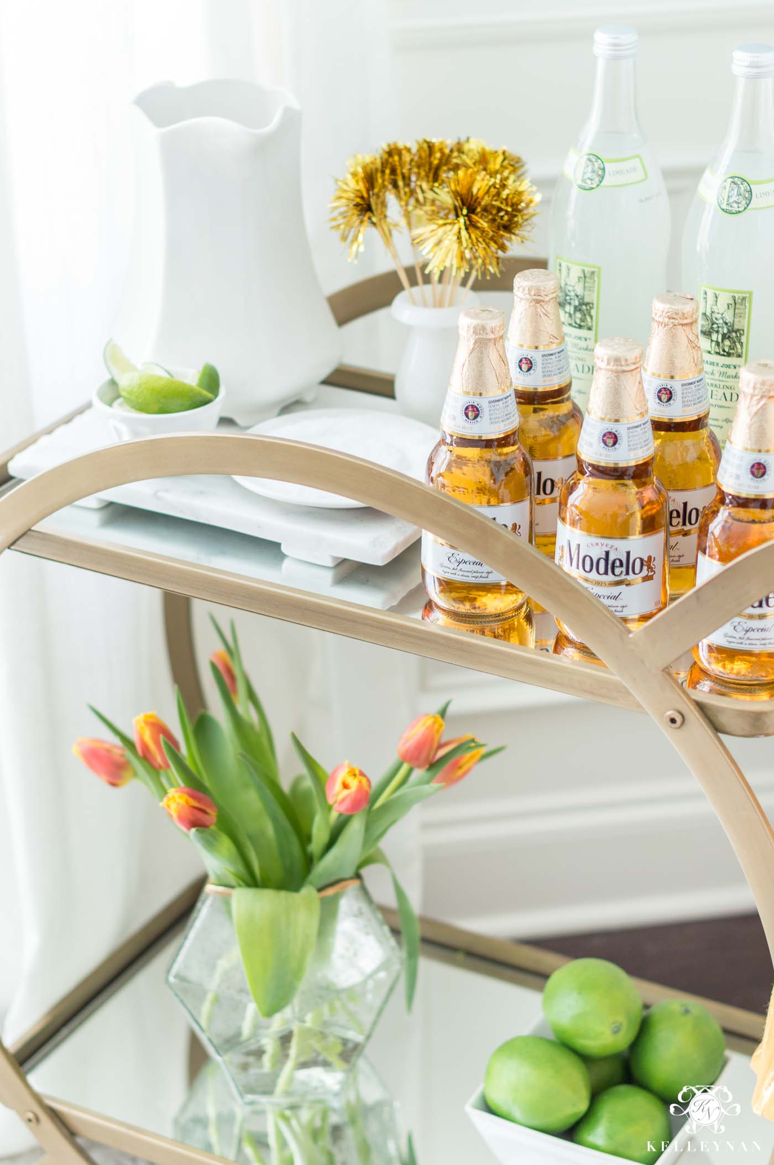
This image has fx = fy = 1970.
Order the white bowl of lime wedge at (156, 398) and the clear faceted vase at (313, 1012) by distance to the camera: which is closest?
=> the white bowl of lime wedge
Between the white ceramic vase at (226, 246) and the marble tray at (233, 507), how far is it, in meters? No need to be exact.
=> approx. 0.2 m
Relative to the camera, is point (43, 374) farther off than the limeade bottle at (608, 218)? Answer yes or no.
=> yes
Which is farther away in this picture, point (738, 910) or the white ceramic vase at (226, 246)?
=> point (738, 910)
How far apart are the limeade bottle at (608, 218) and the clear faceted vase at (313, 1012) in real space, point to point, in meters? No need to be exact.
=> approx. 0.6 m
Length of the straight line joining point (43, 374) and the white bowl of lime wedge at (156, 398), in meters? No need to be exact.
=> approx. 0.2 m
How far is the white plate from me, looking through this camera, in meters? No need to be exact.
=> approx. 1.3 m
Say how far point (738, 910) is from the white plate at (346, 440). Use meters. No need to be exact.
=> approx. 0.8 m
